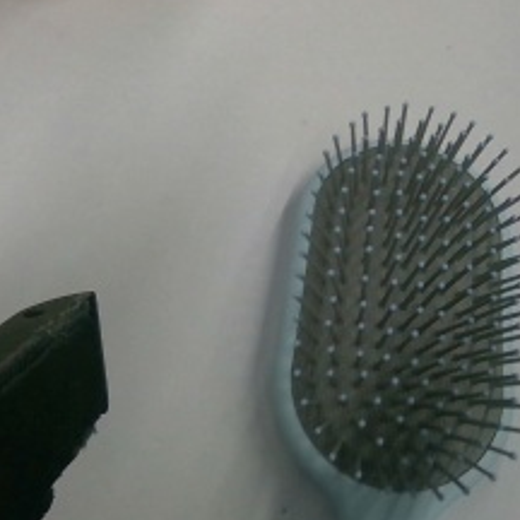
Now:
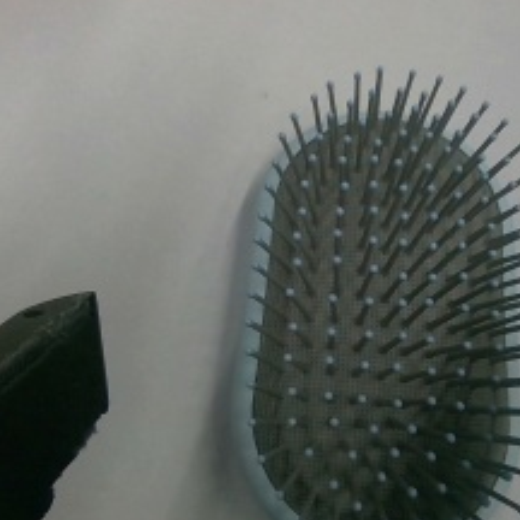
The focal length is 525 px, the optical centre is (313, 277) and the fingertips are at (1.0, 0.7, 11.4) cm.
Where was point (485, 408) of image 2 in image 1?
[482, 399]
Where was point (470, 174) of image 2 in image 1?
[476, 190]
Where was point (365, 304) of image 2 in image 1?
[388, 310]
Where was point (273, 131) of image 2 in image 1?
[315, 149]
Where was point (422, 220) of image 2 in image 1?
[437, 223]
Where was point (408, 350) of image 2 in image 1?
[420, 350]
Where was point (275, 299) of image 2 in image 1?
[313, 305]
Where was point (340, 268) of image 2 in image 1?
[370, 258]
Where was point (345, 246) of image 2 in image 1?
[374, 242]
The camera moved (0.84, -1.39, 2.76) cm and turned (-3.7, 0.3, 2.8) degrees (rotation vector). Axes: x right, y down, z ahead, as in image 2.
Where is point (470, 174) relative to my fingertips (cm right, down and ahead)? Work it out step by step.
In image 1: (476, 190)
Lens distortion: small
Without the rotation = (476, 190) rotated by (3.7, -0.3, -2.8) degrees = (470, 147)
Shift in y = 147 − 174 = -27 px
Pixels from centre = 147 − 277 = -130 px
Depth = (focal length × move down − pixels from centre × move ahead) / shift = (525 × (-1.39) − (-130) × 2.76) / (-27) = (-729.75 − (-358.8)) / (-27) = -370.95 / (-27) = 13.7 cm
Right of the camera = (x − centre x) × depth / focal length = (470 − 313) × 13.7 / 525 = 4.1 cm
Down from the camera = (y − centre y) × depth / focal length = (174 − 277) × 13.7 / 525 = -2.7 cm
Offset = (right, down, depth) − fingertips = (4.1, -2.7, 13.7) − (1.0, 0.7, 11.4) = (3.1, -3.4, 2.3) cm
Between the fingers? no
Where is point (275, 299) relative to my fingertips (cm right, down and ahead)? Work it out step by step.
In image 1: (313, 305)
Lens distortion: small
Without the rotation = (313, 305) rotated by (3.7, -0.3, -2.8) degrees = (311, 271)
Shift in x = 311 − 275 = 36 px
Pixels from centre = 311 − 313 = -2 px
Depth = (focal length × move right − pixels from centre × move ahead) / shift = (525 × 0.84 − (-2) × 2.76) / 36 = (441 − (-5.52)) / 36 = 446.52 / 36 = 12.4 cm
Right of the camera = (x − centre x) × depth / focal length = (275 − 313) × 12.4 / 525 = -0.9 cm
Down from the camera = (y − centre y) × depth / focal length = (299 − 277) × 12.4 / 525 = 0.5 cm
Offset = (right, down, depth) − fingertips = (-0.9, 0.5, 12.4) − (1.0, 0.7, 11.4) = (-1.9, -0.2, 1.0) cm
Between the fingers? maybe
